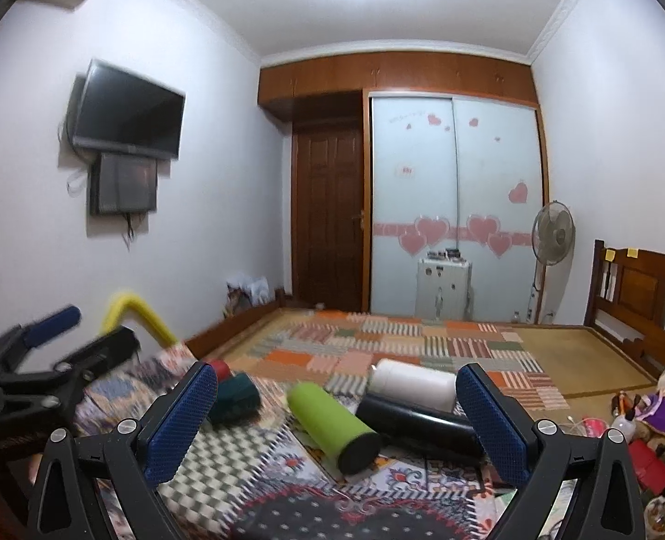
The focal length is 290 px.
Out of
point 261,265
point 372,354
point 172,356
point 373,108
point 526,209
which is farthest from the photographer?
point 261,265

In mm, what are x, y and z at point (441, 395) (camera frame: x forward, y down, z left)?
(358, 176, -156)

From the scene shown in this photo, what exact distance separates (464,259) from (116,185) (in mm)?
2184

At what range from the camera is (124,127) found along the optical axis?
991mm

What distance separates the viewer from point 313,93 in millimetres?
2203

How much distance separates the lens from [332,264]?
3.064 m

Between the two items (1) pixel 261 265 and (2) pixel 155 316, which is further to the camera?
(1) pixel 261 265

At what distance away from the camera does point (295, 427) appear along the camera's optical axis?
0.388 meters

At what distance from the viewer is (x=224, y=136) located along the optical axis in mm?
1958

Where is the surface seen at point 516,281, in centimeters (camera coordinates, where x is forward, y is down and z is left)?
(200.3, 7.6, -150.6)

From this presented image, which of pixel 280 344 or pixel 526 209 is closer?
pixel 280 344

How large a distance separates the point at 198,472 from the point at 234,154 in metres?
2.305

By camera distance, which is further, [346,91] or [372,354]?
[346,91]

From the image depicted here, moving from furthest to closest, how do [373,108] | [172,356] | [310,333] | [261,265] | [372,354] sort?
1. [261,265]
2. [373,108]
3. [310,333]
4. [372,354]
5. [172,356]

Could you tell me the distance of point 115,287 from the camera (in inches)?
44.52

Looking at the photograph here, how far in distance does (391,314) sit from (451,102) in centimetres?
190.1

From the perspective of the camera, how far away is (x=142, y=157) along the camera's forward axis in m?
1.154

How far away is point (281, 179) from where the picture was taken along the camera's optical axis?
3.037 metres

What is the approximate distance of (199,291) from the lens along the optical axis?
5.959 feet

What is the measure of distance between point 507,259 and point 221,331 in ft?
6.928

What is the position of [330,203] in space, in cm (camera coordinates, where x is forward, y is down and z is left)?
(298.1, -70.8, 2.0)

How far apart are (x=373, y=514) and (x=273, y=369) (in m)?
0.773

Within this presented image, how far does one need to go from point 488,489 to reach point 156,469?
0.358 m
